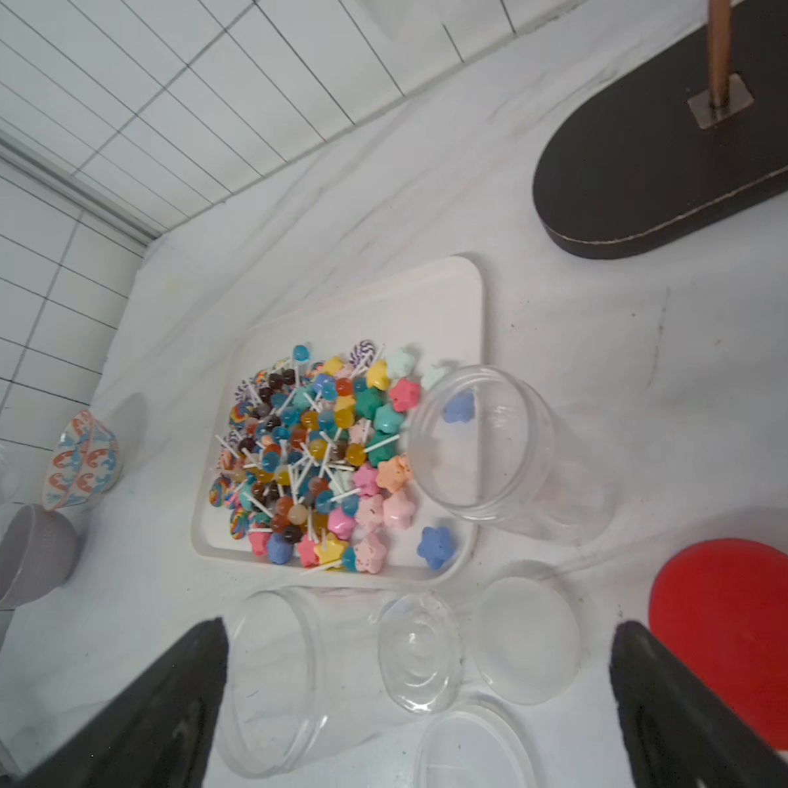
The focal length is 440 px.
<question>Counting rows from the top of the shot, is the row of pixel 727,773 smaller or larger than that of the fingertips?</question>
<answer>The row number is larger for pixel 727,773.</answer>
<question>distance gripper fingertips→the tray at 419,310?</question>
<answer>Estimated at 28.7 cm.</answer>
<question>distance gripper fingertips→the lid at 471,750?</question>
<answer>Estimated at 18.9 cm.</answer>
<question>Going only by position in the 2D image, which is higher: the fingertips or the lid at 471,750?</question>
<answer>In the 2D image, the fingertips appear higher than the lid at 471,750.</answer>
